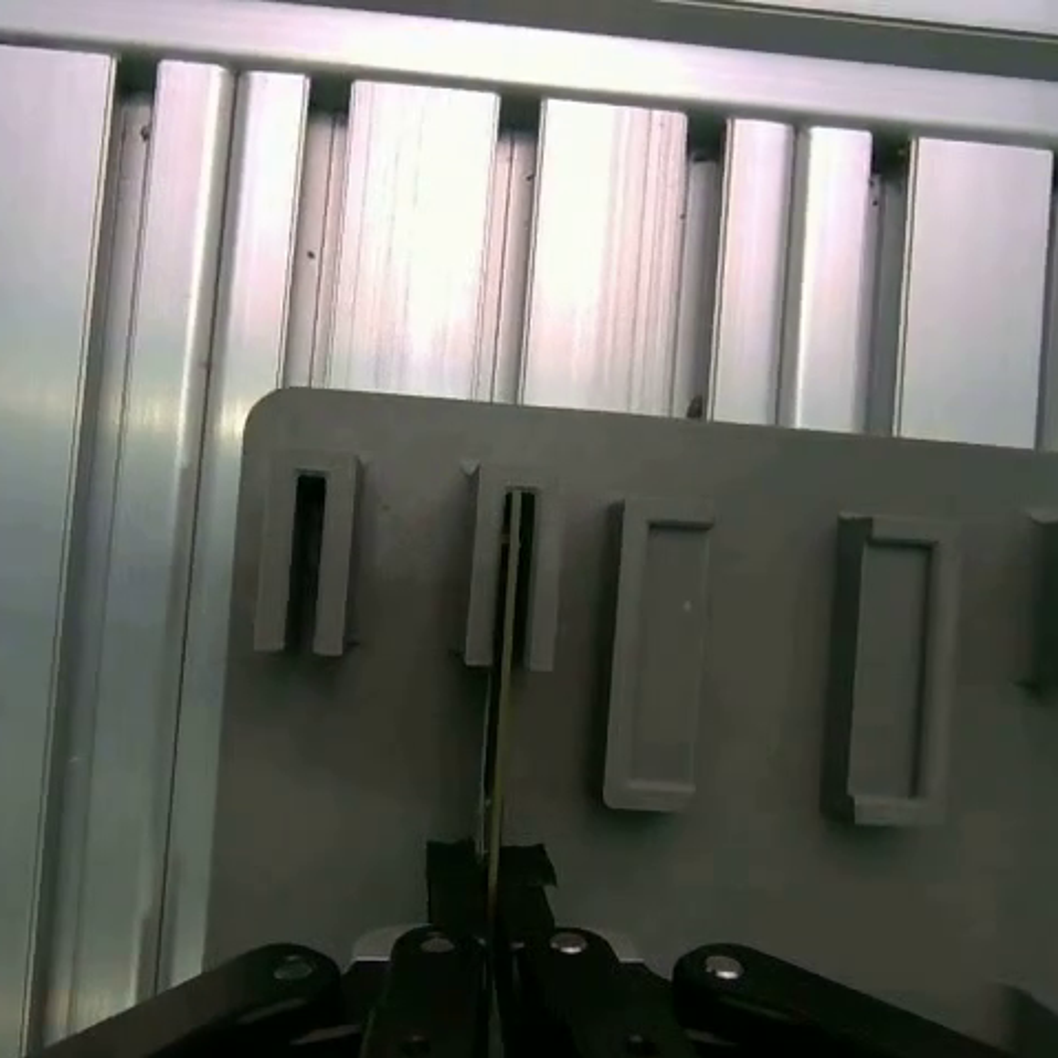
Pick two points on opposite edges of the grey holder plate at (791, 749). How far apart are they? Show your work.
Actual size ≈ 10.5 cm
Opposite edges: (671, 959), (718, 425)
Size in the image = √((718 − 671)² + (959 − 425)²) = 536 px
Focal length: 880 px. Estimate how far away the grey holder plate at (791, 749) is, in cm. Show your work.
Depth = focal length × actual size / size in the image = 880 × 10.5 / 536 = 17.2 cm
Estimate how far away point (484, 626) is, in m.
0.153
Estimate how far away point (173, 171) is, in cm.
17.9
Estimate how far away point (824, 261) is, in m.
0.183
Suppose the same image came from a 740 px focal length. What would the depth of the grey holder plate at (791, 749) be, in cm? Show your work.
Depth = focal length × actual size / size in the image = 740 × 10.5 / 536 = 14.5 cm
